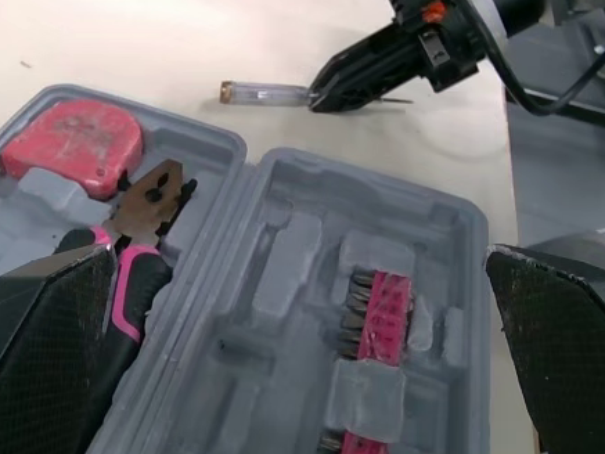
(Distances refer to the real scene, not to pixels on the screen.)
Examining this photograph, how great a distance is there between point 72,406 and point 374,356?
16.0 centimetres

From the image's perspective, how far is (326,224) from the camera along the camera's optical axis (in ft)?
0.890

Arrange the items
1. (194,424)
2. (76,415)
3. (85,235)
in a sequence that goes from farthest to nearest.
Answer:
(85,235)
(194,424)
(76,415)

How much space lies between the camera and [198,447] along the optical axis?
0.620ft

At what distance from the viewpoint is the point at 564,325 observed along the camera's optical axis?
82 millimetres

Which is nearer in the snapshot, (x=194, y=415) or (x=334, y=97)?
(x=194, y=415)

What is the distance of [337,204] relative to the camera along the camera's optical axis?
284mm

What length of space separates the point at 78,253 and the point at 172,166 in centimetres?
18.8

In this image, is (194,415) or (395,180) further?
(395,180)

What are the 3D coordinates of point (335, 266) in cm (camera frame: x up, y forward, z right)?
(-1.8, 25.5, 1.5)

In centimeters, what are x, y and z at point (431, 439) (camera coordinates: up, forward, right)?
(-8.1, 21.4, 4.9)

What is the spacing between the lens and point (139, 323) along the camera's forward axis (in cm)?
21.1

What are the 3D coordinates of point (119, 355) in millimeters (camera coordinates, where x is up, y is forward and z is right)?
(-48, 200, -69)

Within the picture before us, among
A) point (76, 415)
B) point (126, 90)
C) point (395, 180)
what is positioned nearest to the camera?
point (76, 415)

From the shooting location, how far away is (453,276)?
268 millimetres

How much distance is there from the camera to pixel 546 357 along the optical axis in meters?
0.087

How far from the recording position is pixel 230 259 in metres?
0.238

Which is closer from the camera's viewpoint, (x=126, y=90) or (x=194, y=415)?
(x=194, y=415)

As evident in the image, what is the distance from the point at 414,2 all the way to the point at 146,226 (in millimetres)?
194

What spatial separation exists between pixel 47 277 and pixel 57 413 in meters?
0.019

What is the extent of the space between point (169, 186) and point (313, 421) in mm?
127

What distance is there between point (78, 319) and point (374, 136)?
11.30 inches

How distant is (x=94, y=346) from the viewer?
88 mm
